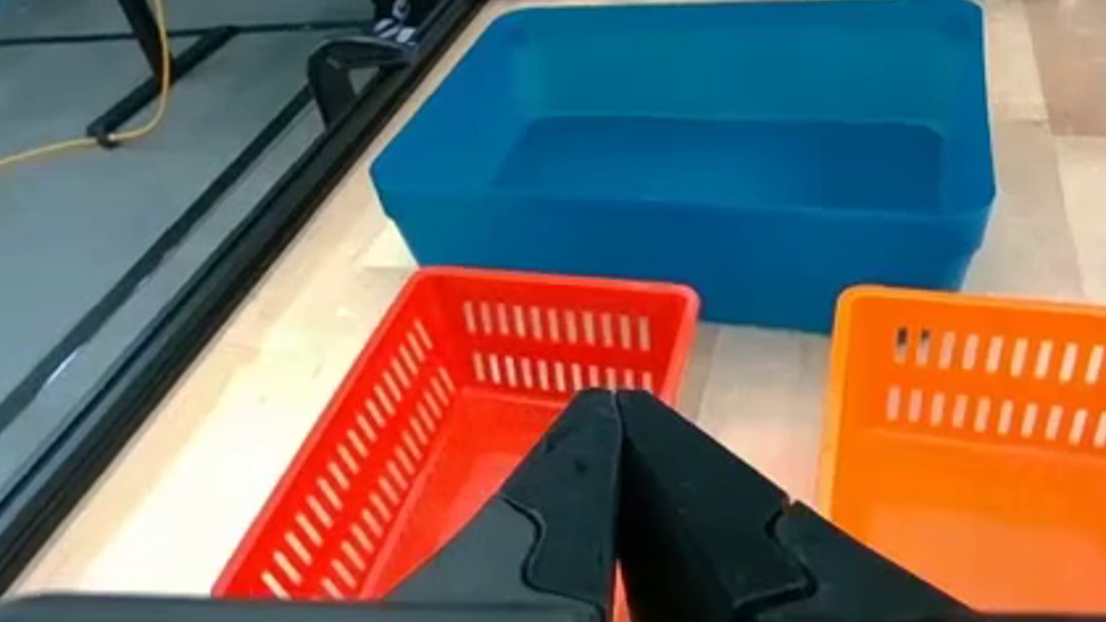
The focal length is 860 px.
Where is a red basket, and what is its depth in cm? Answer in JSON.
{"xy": [496, 341], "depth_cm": 33.7}
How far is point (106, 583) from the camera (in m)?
0.319
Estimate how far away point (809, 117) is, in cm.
46.8
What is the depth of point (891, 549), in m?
0.270
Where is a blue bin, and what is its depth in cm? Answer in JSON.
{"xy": [730, 151], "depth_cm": 46.3}
